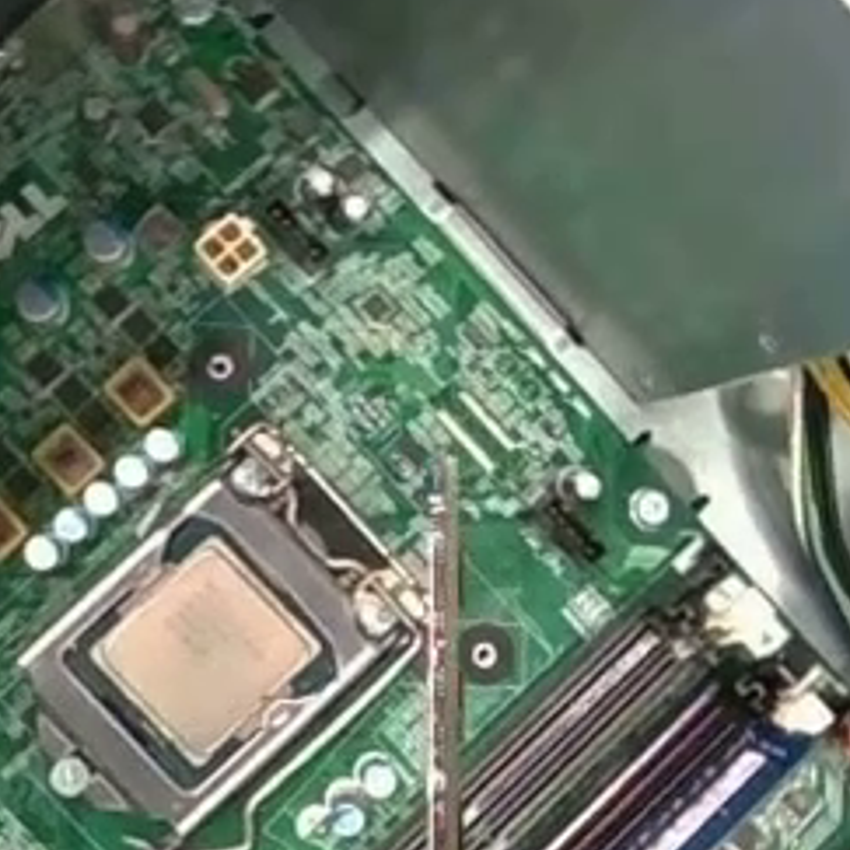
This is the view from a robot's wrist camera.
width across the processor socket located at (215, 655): 0.07 meters.
